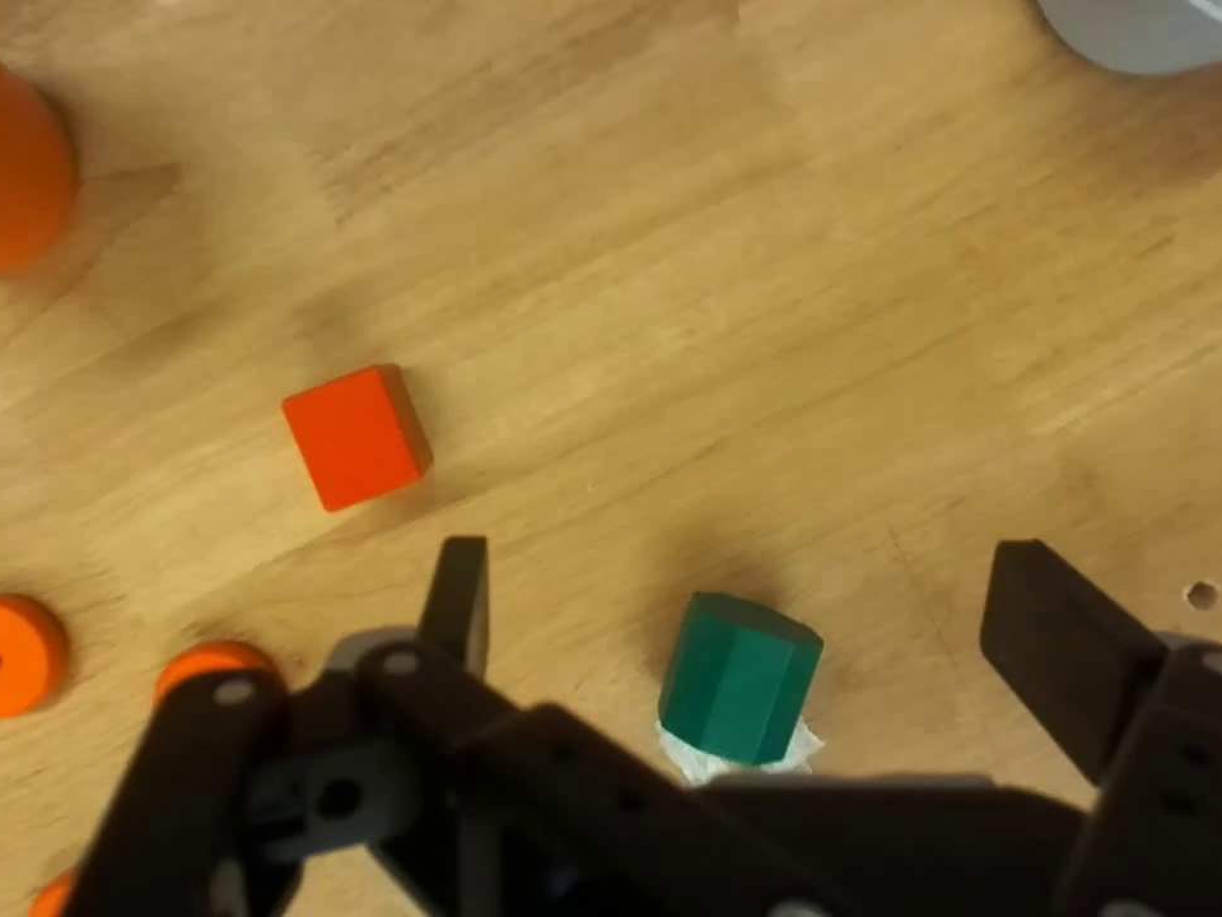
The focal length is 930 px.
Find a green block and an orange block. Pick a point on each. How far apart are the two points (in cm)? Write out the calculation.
Green block: at (746, 653), depth: about 25.3 cm
Orange block: at (350, 418), depth: about 24.6 cm
Offset across the image: about 12.3 cm
Depth offset = 25.3 - 24.6 = 0.7 cm
Total distance = sqrt(offset across the image^2 + depth offset^2) = sqrt(12.3^2 + 0.7^2) = 12.3 cm
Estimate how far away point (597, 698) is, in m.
0.291
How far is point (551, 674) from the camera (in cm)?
29.0
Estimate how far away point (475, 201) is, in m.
0.272
